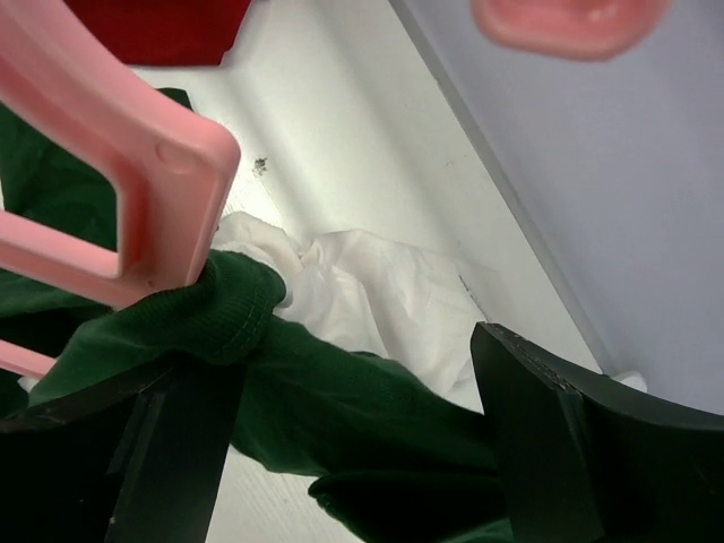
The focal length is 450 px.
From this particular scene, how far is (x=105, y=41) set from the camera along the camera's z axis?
436mm

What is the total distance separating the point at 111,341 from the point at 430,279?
0.40 meters

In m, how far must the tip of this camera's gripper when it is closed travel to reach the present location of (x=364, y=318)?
0.29

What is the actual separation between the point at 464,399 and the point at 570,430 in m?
0.43

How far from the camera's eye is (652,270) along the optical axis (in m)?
0.48

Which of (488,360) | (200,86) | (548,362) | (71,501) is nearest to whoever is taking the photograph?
(71,501)

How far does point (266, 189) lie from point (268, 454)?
0.36 meters

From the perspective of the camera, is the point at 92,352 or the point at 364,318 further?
the point at 364,318

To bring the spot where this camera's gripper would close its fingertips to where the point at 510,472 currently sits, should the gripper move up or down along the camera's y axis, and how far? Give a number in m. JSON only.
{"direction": "down", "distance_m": 0.031}

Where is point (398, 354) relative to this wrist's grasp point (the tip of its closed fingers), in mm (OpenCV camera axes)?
(41, 65, 301)

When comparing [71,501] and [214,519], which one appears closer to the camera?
[71,501]

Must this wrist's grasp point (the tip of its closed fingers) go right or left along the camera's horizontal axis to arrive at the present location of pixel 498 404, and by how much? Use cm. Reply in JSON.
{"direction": "right", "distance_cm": 3.9}

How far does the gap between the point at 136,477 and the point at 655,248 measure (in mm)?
529

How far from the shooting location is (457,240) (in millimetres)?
531

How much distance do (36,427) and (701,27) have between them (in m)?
0.49

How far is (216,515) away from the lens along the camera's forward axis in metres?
0.39

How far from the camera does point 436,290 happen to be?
480 mm

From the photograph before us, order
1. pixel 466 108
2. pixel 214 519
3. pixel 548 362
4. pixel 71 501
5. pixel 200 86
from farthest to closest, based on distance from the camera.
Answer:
pixel 466 108 > pixel 200 86 > pixel 214 519 > pixel 548 362 > pixel 71 501

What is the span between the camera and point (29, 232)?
100 millimetres

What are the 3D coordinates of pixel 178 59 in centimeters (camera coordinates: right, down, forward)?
(-18.7, -21.8, 45.8)

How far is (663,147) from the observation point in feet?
1.37

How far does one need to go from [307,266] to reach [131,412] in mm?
353

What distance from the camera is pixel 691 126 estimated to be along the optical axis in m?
0.39

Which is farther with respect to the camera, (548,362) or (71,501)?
(548,362)

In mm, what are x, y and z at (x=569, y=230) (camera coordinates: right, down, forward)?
(261, -49, 548)

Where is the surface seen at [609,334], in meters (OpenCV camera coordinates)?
(0.323, 0.083, 0.568)

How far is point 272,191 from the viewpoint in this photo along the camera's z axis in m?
0.47
